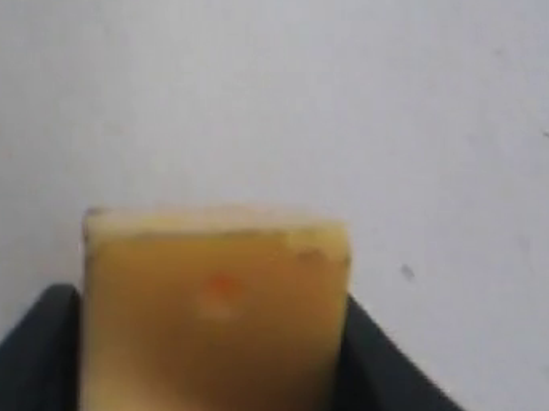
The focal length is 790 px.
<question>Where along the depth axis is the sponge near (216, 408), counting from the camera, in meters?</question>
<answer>Roughly 0.098 m.</answer>
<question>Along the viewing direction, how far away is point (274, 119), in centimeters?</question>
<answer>Somewhere near 17.4 cm.</answer>
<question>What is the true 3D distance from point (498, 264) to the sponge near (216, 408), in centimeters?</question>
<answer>roughly 10.8 cm</answer>
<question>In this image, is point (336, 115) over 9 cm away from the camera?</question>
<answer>Yes</answer>
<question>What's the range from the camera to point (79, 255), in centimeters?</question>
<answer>The depth is 15.5 cm.</answer>
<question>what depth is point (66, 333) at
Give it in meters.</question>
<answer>About 0.102 m from the camera.</answer>
